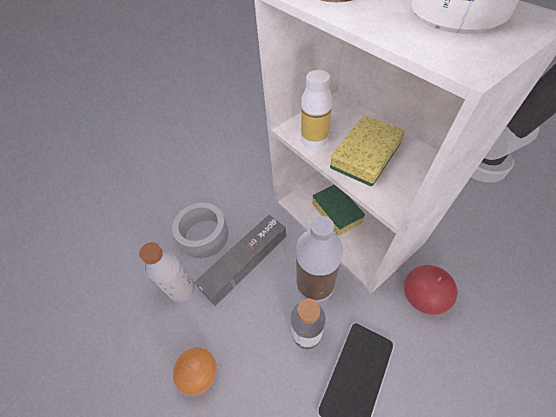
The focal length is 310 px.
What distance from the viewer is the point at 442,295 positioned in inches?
18.50

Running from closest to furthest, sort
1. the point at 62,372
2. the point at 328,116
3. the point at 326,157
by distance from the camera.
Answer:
the point at 328,116, the point at 326,157, the point at 62,372

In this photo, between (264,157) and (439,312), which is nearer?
(439,312)

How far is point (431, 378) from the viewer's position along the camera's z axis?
46.8 cm

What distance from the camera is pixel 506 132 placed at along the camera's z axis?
577 mm

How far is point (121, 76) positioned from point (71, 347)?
2.709ft

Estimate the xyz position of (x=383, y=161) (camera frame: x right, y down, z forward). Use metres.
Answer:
(0.142, -0.064, 0.414)

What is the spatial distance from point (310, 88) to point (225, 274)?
33.5 centimetres

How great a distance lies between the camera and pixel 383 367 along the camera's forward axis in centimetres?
47.2

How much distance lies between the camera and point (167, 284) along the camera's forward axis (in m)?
0.489

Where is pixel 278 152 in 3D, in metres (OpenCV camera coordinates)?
(0.001, -0.101, 0.553)

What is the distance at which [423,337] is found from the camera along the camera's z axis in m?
0.501

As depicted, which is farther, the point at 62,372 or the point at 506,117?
the point at 62,372

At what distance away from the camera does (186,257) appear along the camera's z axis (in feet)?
1.993

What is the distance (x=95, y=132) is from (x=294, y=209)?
604 mm

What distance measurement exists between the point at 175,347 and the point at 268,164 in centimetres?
43.0

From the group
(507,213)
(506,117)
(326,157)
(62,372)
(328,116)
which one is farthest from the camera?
(507,213)

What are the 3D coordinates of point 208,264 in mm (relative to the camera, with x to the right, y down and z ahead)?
(-135, 108, 596)

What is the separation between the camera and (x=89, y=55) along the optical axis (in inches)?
42.74

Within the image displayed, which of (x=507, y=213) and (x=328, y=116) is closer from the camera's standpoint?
(x=328, y=116)

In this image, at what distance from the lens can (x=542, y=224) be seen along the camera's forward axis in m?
0.607

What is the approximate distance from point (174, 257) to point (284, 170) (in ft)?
0.855

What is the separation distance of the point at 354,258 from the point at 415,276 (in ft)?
0.372
